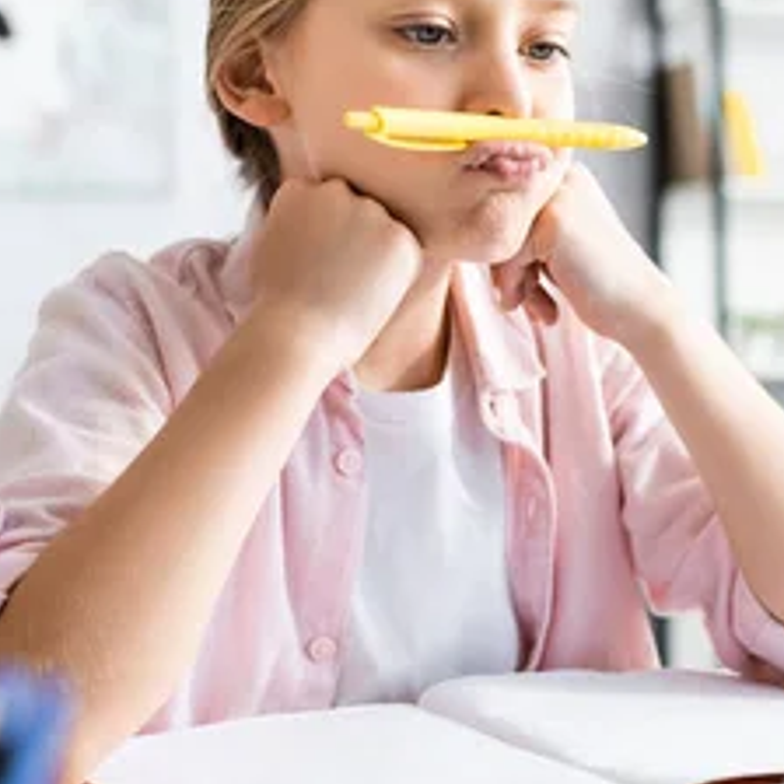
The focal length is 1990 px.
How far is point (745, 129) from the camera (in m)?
3.518
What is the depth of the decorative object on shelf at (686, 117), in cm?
352.1
